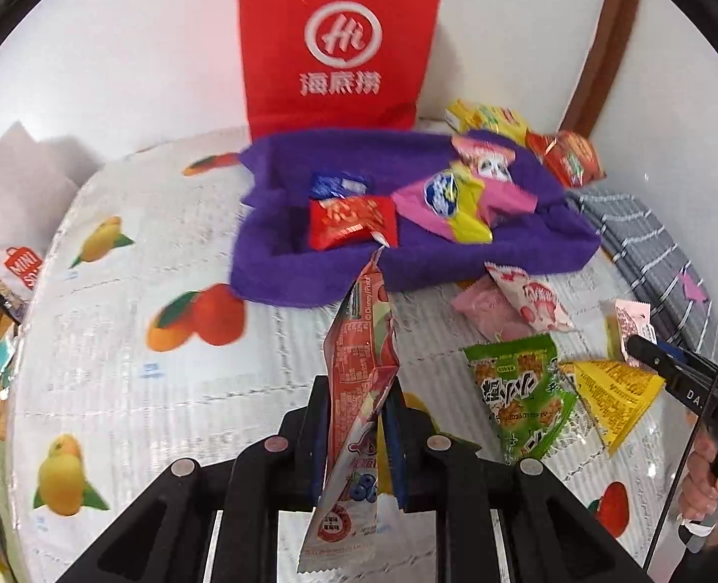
Estimate how far point (492, 267) lies from point (469, 146) in the physical scene.
A) 0.176 meters
B) 0.510 meters
C) 0.868 meters
D) 0.300 meters
-> A)
Ranking point (141, 483) and point (415, 477) by distance from the camera, which comes out farther?
A) point (141, 483)
B) point (415, 477)
-> A)
How far from point (141, 483) is point (209, 437)?
A) 0.061 meters
B) 0.013 meters
C) 0.131 meters
D) 0.028 meters
-> A)
From the camera's viewpoint, is point (469, 146) closer in than point (209, 437)?
A) Yes
B) No
-> B)
